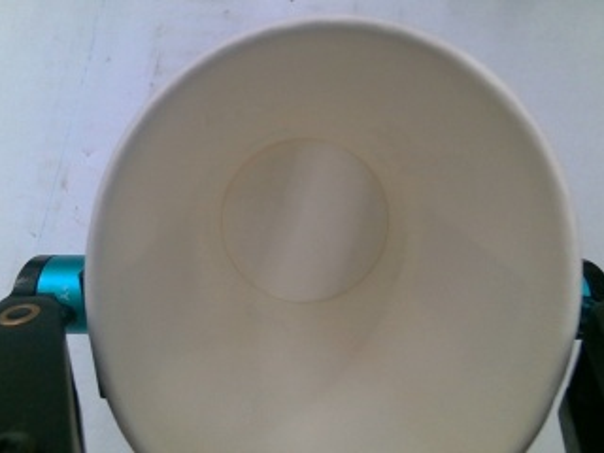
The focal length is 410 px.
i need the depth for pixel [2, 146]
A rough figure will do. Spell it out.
Eight inches.

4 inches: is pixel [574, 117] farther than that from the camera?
Yes.

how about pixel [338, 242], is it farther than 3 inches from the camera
Yes.

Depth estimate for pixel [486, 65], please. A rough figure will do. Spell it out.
Eight inches.

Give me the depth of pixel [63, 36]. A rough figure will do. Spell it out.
Eight inches.

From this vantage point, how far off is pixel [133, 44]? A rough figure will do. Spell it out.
Eight inches.

